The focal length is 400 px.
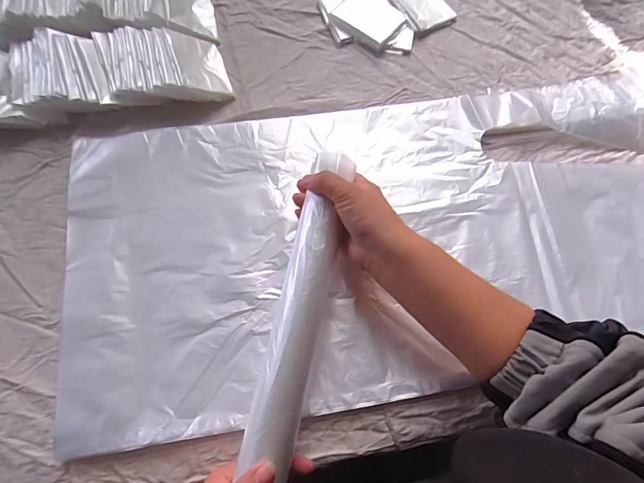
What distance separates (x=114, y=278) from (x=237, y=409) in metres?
0.172

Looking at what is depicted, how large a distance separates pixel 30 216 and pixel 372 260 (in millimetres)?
350

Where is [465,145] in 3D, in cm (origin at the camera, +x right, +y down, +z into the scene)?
(16.1, -10.8, 43.8)

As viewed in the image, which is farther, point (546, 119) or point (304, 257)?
point (546, 119)

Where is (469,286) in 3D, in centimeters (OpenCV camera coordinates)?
(11.5, 3.5, 30.4)

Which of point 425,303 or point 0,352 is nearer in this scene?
point 425,303

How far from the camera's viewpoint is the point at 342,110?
46.1cm

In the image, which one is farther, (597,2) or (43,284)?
(597,2)

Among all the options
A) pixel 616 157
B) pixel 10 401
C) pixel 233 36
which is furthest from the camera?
pixel 233 36

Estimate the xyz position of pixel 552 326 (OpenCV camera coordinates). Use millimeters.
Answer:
(169, 62, 281)

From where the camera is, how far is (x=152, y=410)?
1.139 ft

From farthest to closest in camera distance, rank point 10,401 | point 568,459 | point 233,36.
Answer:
point 233,36 → point 10,401 → point 568,459

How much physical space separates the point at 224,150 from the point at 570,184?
1.237ft

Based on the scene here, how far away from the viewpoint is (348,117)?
1.488 feet

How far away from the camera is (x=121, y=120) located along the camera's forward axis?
0.463m

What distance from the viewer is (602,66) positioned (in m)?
0.486

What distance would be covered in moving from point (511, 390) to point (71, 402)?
35.5 centimetres

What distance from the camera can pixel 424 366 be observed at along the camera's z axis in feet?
1.182

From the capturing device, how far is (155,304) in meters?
0.382

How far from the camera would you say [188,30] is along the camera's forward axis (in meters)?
0.484

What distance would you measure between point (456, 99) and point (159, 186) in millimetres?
343

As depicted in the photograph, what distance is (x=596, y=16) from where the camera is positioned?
1.716 ft

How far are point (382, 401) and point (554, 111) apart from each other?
38.2 centimetres
